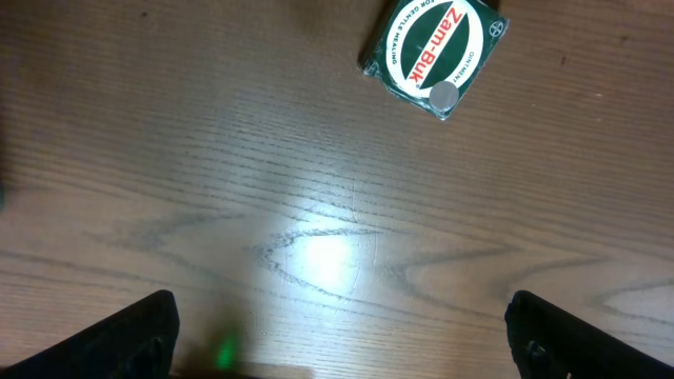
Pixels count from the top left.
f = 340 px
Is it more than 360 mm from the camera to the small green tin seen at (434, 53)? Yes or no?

no

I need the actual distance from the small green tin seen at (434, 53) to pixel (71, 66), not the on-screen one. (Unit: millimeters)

about 223 mm

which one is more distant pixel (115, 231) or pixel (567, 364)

pixel (115, 231)

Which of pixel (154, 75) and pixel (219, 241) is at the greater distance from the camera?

pixel (219, 241)

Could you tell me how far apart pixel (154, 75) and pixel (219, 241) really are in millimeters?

about 129 mm

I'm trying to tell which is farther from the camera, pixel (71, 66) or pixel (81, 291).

pixel (81, 291)

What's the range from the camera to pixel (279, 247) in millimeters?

about 276 mm

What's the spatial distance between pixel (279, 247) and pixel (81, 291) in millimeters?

about 178 mm

